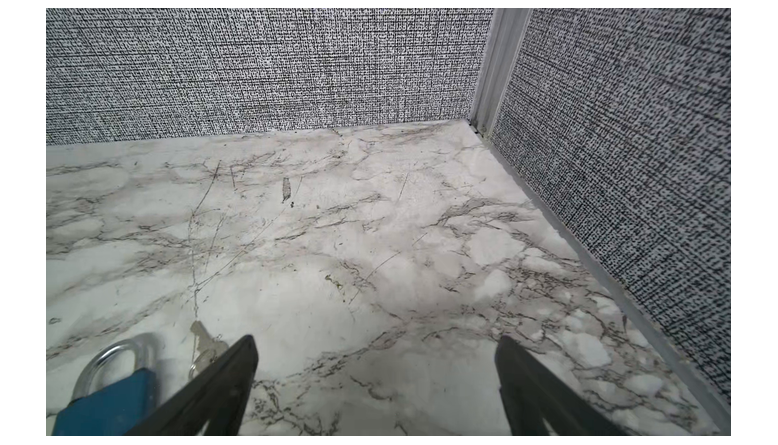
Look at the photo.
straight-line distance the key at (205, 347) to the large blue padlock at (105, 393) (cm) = 4.9
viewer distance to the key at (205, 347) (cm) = 17.2
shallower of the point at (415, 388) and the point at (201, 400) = point at (201, 400)
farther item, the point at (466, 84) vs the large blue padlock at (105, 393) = point at (466, 84)
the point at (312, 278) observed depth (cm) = 21.0
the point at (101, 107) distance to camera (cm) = 37.8
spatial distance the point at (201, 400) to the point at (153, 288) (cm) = 19.9
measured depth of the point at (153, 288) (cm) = 20.4
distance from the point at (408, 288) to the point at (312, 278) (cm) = 8.3
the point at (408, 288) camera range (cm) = 20.4
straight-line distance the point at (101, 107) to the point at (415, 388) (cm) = 57.7
